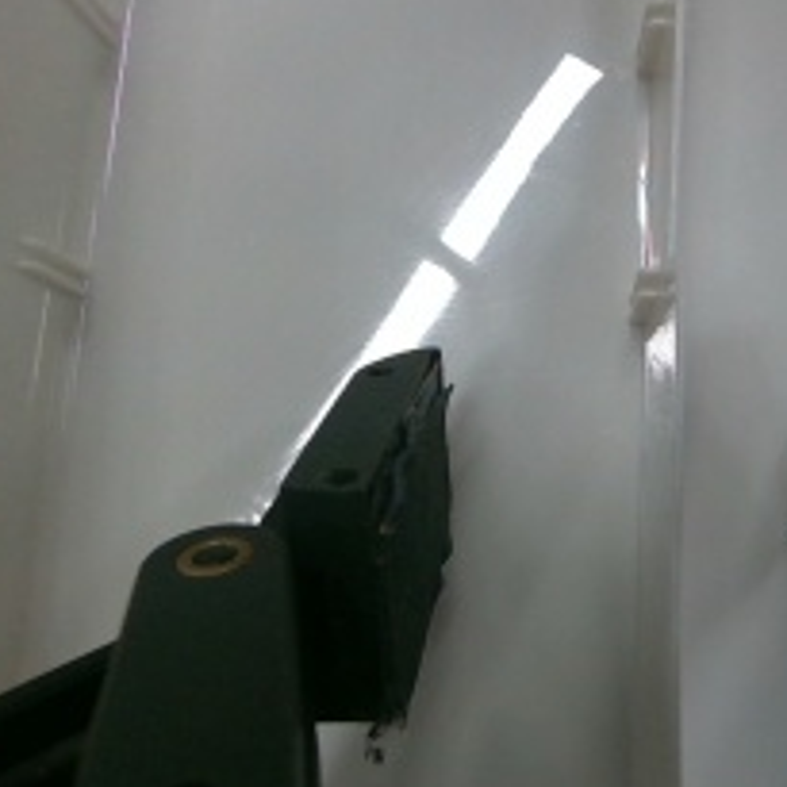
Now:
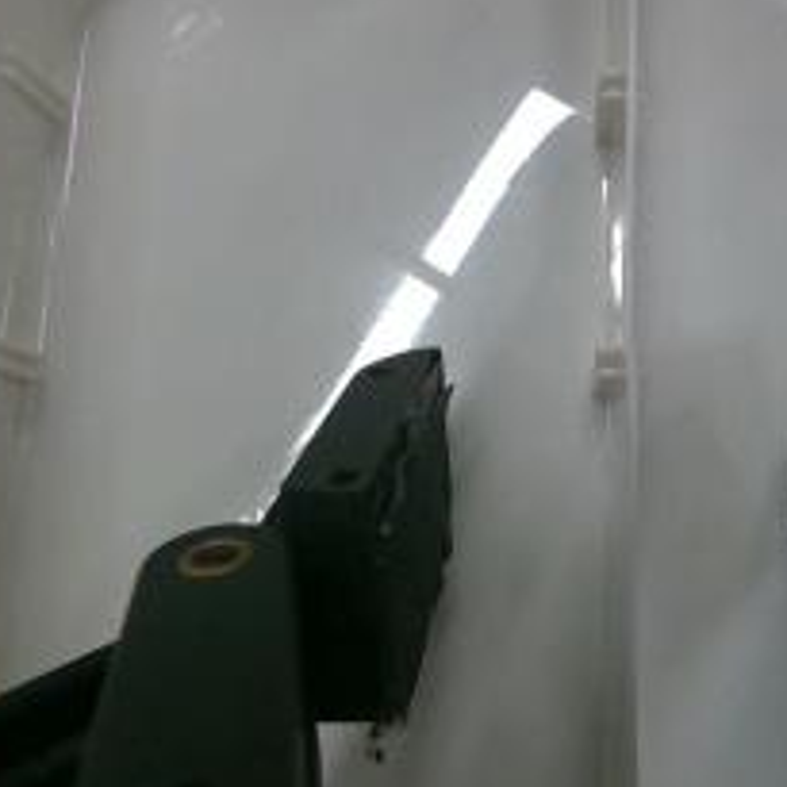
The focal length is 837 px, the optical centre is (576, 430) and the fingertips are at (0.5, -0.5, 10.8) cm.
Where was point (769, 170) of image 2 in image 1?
out of view
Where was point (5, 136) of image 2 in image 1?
[59, 56]
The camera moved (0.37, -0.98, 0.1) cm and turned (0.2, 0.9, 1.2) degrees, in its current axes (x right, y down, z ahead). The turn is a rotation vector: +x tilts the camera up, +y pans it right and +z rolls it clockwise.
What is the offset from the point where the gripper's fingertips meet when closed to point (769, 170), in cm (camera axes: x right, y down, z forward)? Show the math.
Same point in image 1: out of view, so can't triangulate
Depth by eye ≈ 12.6 cm
Right of the camera = (x − centre x) × depth ÷ focal length = (769 − 576) × 12.6 ÷ 837 = 2.9 cm
Down from the camera = (y − centre y) × depth ÷ focal length = (170 − 430) × 12.6 ÷ 837 = -3.9 cm
Offset = (right, down, depth) − fingertips = (2.9, -3.9, 12.6) − (0.5, -0.5, 10.8) = (2.4, -3.4, 1.8) cm
Would closing now pinch that exact spot? no
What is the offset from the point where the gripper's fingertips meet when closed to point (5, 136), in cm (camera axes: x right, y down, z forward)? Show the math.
Same point in image 1: (59, 56)
Lens distortion: small
Without the rotation = (59, 56) rotated by (-0.2, -0.9, -1.2) degrees = (34, 67)
Shift in y = 67 − 136 = -69 px
Pixels from centre = 67 − 430 = -363 px
Depth = (focal length × move down − pixels from centre × move ahead) ÷ shift = (837 × (-0.98) − (-363) × 0.1) ÷ (-69) = (-820.26 − (-36.3)) ÷ (-69) = -783.96 ÷ (-69) = 11.4 cm
Right of the camera ≈ -7.9 cm
Down from the camera ≈ -4.1 cm
Offset = (right, down, depth) − fingertips = (-7.9, -4.1, 11.4) − (0.5, -0.5, 10.8) = (-8.4, -3.6, 0.6) cm
Would closing now pinch that exact spot? no
